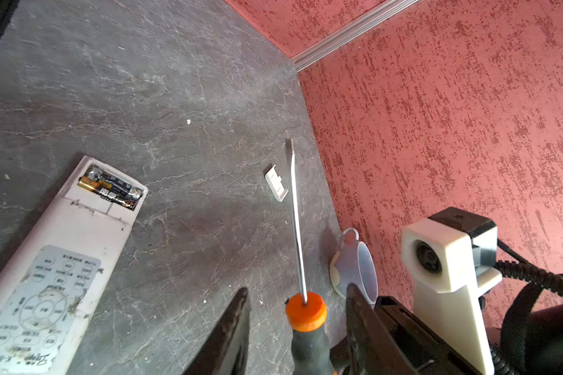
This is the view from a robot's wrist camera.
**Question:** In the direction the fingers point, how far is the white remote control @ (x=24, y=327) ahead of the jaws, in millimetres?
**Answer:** about 23 mm

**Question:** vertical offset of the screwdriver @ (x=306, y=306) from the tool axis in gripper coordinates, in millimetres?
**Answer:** 21 mm down

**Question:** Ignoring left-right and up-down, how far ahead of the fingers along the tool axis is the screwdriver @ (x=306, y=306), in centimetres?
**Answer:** about 1.1 cm

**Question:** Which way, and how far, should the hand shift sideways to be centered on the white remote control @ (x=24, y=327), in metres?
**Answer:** 0.156 m to the left

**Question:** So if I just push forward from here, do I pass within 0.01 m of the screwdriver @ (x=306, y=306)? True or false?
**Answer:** false

